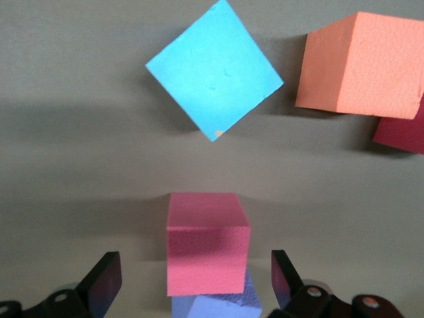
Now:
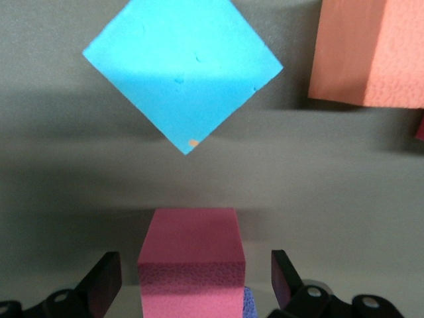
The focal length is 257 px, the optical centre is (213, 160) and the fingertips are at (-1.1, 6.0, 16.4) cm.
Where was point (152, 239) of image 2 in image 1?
[174, 214]
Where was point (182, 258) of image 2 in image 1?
[201, 225]
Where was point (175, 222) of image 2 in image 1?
[190, 203]
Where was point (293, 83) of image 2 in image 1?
[284, 95]
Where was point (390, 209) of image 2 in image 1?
[356, 197]
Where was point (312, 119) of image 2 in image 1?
[298, 123]
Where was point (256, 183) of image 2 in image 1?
[254, 173]
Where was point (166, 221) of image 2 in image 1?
[182, 202]
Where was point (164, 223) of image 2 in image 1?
[181, 204]
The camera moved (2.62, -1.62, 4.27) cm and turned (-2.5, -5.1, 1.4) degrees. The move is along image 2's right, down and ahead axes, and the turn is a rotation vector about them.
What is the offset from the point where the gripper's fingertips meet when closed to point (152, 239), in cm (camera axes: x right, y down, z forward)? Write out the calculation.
In image 1: (174, 214)
Lens distortion: small
With the camera's turn undone = (174, 214) rotated by (2.5, 5.1, -1.4) degrees = (199, 203)
Parallax in x = 199 - 152 = 47 px
Pixels from centre = 199 - 213 = -14 px
Depth = (focal length * move right - pixels from centre * move ahead) / parallax = (257 * 2.62 - (-14) * 4.27) / 47 = (673.34 - (-59.78)) / 47 = 733.12 / 47 = 15.6 cm
Right of the camera = (x - centre x) * depth / focal length = (152 - 213) * 15.6 / 257 = -3.7 cm
Down from the camera = (y - centre y) * depth / focal length = (239 - 160) * 15.6 / 257 = 4.8 cm
Offset = (right, down, depth) - fingertips = (-3.7, 4.8, 15.6) - (-1.1, 6.0, 16.4) = (-2.6, -1.2, -0.8) cm
Is that point where the fingertips would close? maybe
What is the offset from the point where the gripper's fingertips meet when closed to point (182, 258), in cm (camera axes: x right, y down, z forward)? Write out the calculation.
In image 1: (201, 225)
Lens distortion: small
With the camera's turn undone = (201, 225) rotated by (2.5, 5.1, -1.4) degrees = (225, 213)
Parallax in y = 213 - 258 = -45 px
Pixels from centre = 213 - 160 = 53 px
Depth = (focal length * move down - pixels from centre * move ahead) / parallax = (257 * (-1.62) - 53 * 4.27) / (-45) = (-416.34 - 226.31) / (-45) = -642.65 / (-45) = 14.3 cm
Right of the camera = (x - centre x) * depth / focal length = (182 - 213) * 14.3 / 257 = -1.7 cm
Down from the camera = (y - centre y) * depth / focal length = (258 - 160) * 14.3 / 257 = 5.5 cm
Offset = (right, down, depth) - fingertips = (-1.7, 5.5, 14.3) - (-1.1, 6.0, 16.4) = (-0.6, -0.5, -2.1) cm
Is that point where the fingertips would close? yes
